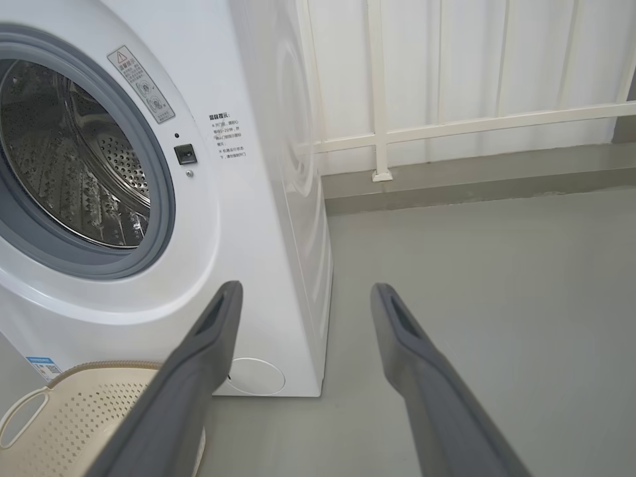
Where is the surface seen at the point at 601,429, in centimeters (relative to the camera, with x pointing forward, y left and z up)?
(47.6, -41.5, -28.0)

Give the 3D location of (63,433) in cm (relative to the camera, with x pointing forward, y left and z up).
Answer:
(53.0, 45.2, -34.8)

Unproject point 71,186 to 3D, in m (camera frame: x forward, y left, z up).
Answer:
(0.673, 0.545, 0.115)

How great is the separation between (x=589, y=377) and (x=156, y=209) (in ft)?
2.372

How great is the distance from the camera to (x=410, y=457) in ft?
1.531

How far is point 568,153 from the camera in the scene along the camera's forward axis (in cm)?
115.2

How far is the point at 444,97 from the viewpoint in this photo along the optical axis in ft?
3.519

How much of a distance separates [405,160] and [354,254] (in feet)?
1.596

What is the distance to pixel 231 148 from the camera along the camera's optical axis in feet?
1.114

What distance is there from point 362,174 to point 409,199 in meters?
0.222

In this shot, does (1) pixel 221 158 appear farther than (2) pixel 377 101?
No

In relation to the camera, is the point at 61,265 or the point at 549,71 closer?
the point at 61,265

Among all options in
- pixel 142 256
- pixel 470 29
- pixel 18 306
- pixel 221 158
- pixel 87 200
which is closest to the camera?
pixel 221 158

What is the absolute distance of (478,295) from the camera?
2.437 feet

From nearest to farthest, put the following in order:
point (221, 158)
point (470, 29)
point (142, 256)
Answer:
point (221, 158) < point (142, 256) < point (470, 29)

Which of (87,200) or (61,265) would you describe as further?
(87,200)

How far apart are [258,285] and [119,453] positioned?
1.292 feet

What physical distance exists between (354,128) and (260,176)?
2.806 feet

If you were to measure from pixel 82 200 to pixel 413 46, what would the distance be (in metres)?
1.013

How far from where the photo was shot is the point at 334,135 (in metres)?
1.148

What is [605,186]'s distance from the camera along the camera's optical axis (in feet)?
3.485

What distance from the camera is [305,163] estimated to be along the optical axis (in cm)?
54.4

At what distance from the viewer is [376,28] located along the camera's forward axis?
0.939m
